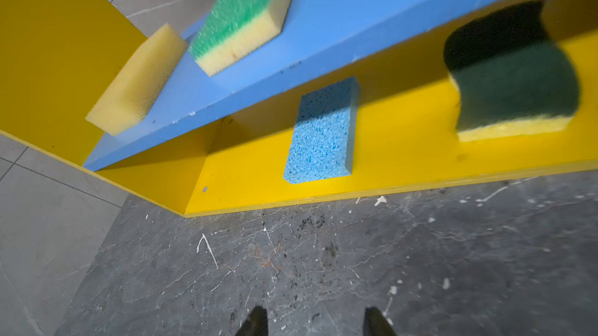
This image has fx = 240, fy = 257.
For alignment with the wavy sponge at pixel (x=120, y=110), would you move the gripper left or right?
left
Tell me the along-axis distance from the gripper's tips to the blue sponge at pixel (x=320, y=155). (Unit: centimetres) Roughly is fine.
roughly 17 cm
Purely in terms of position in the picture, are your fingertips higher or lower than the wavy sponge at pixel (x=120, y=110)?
lower
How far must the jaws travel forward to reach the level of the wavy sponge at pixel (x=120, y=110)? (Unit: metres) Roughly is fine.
roughly 0.17 m
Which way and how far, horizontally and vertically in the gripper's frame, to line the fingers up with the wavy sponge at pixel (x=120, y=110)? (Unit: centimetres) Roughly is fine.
18 cm to the left; 4 cm up
